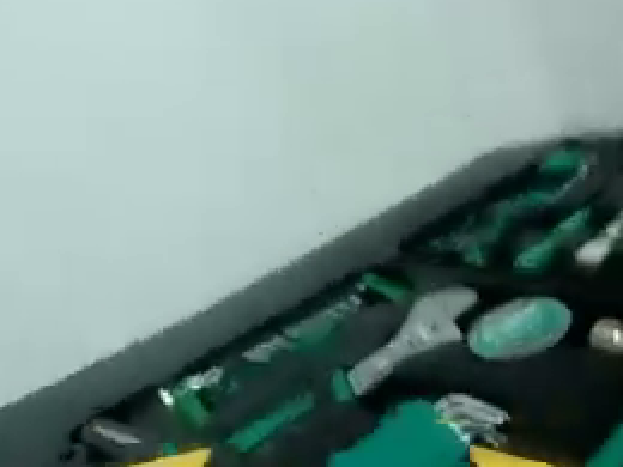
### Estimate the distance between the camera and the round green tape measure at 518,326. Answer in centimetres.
~23.7 centimeters

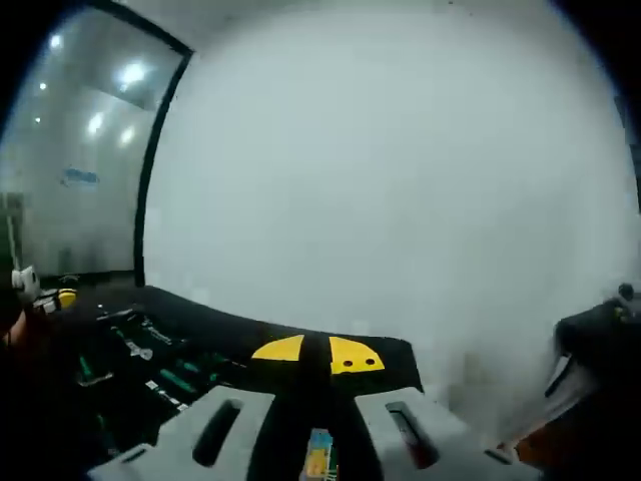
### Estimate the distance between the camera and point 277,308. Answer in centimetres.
~63.2 centimeters

